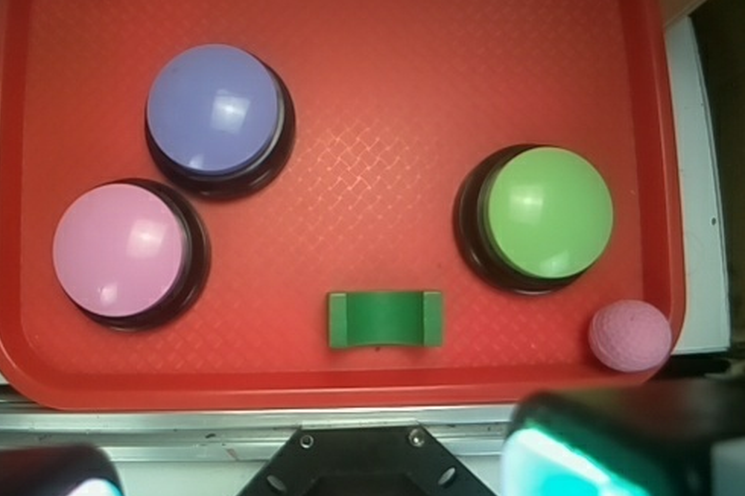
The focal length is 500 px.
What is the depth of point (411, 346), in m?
0.289
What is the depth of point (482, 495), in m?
0.266
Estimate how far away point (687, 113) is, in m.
0.302
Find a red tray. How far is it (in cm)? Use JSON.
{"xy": [429, 46], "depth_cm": 30.1}
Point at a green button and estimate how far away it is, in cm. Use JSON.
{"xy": [548, 213], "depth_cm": 26.6}
